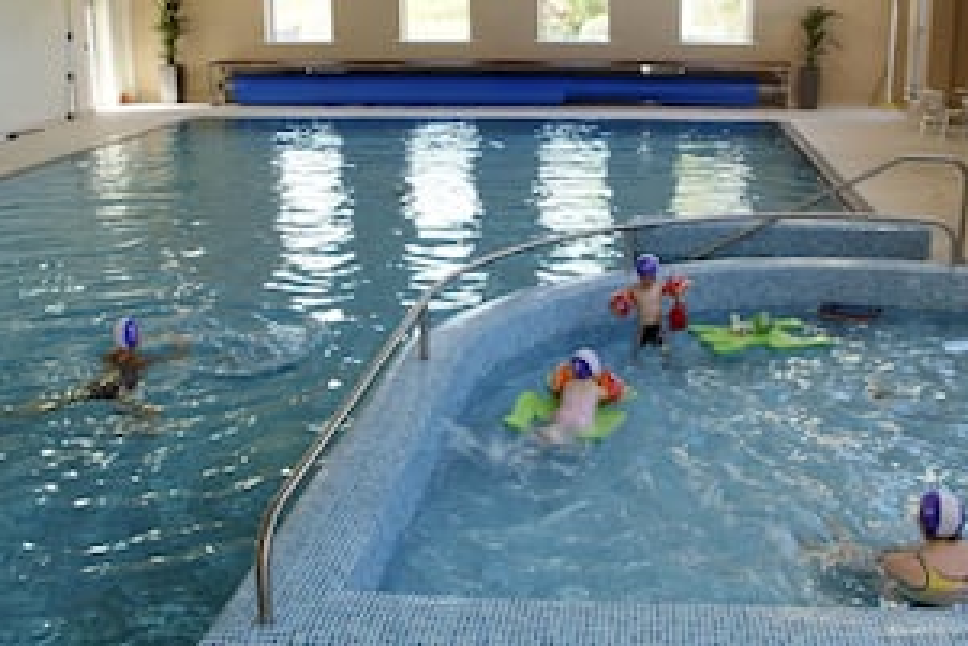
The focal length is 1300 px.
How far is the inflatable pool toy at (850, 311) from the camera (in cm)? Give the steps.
Edges: (817, 310), (881, 315)
Real span ~ 36.4 cm
Apparent span = sqrt((881 - 817)**2 + (315 - 310)**2) = 64 px
Depth = focal length * real span / apparent span = 1300 * 36.4 / 64 = 739.4 cm
